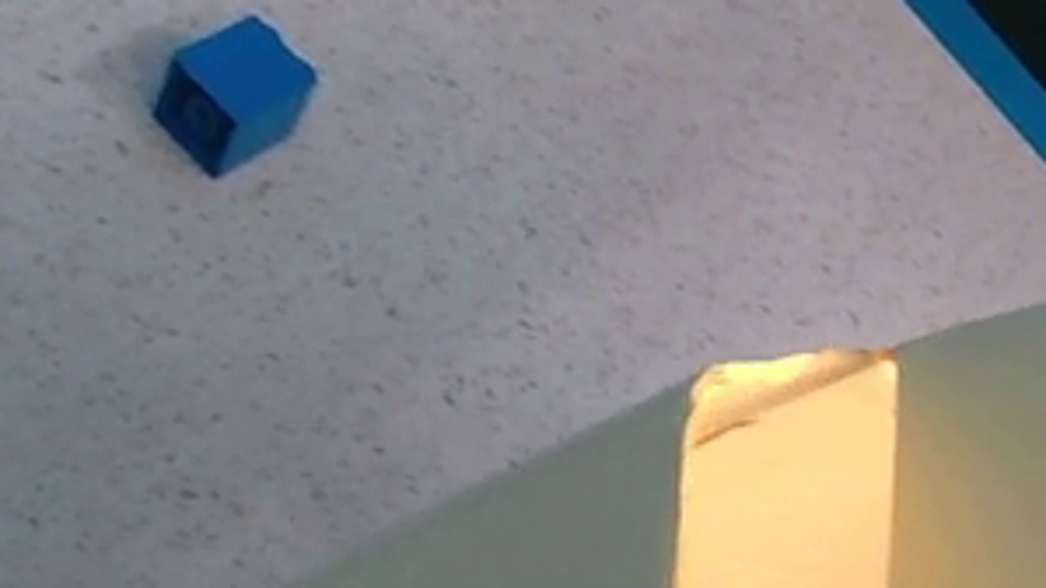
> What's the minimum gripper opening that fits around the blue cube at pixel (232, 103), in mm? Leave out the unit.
48
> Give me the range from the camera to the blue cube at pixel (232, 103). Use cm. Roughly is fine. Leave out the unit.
44
